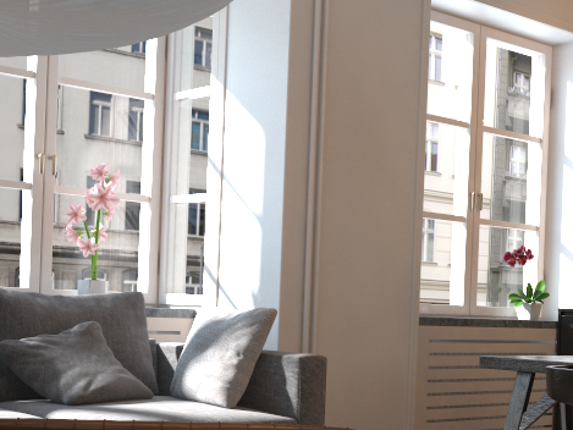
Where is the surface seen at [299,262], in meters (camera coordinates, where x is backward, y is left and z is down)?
(-4.99, -0.06, 0.22)

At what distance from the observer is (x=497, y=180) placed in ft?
172

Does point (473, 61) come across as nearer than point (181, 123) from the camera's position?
Yes

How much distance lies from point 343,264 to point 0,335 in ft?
5.60

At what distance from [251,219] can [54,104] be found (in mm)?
1111

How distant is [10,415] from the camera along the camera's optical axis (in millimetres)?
3587

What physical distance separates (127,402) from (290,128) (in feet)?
5.05

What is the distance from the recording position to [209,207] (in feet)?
17.5

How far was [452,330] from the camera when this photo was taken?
5691 millimetres

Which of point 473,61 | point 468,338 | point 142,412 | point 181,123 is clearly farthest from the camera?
point 181,123

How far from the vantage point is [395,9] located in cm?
548

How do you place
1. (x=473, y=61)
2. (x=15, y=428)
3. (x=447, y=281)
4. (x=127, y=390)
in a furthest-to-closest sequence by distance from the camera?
(x=447, y=281) → (x=473, y=61) → (x=127, y=390) → (x=15, y=428)

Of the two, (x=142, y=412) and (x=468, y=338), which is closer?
(x=142, y=412)

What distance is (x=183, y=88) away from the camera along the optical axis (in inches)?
1284

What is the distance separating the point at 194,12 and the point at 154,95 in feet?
10.3

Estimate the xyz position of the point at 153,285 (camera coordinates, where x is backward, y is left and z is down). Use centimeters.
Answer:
(-557, 69, 36)

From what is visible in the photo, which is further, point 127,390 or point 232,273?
point 232,273

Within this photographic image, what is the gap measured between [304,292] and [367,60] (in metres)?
1.19

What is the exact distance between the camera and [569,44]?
671 centimetres

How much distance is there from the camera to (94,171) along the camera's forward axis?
202 inches

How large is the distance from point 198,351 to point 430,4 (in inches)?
91.0

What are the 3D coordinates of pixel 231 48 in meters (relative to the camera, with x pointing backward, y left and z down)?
(-5.31, 0.27, -0.80)

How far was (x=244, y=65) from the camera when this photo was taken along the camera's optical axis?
206 inches
